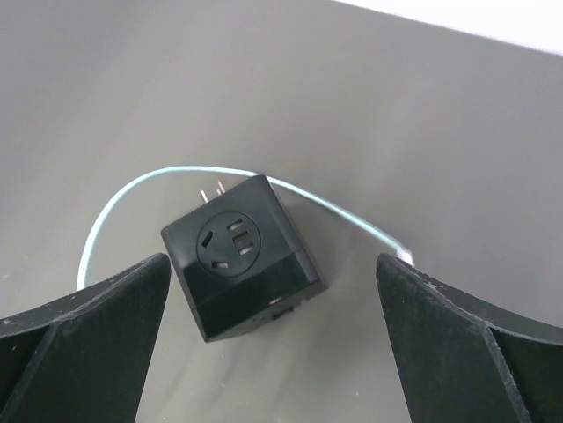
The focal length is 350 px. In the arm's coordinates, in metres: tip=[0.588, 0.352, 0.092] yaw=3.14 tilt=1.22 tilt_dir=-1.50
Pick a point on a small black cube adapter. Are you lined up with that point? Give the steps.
Small black cube adapter: pixel (244, 269)
Spot straight below the gripper: (273, 261)
Gap right in the picture ≈ -0.013 m
Gap up in the picture ≈ -0.003 m
Picture right, in the arm's axes = (cos(yaw), sin(yaw)) = (cos(3.14), sin(3.14)) = (-1.000, 0.002)
Picture up, in the arm's axes = (-sin(yaw), cos(yaw)) = (-0.002, -1.000)
Move = gap right × picture right + gap up × picture up = -0.013 × (-1.000, 0.002) + (-0.003) × (-0.002, -1.000) = (0.013, 0.003) m
Target = tip + move = (0.588, 0.352) + (0.013, 0.003) = (0.601, 0.355) m
Distance to move = √(0.013² + 0.003²) = 0.013 m
Lined up (within 0.02 m)? 0.013 < 0.02, so yes
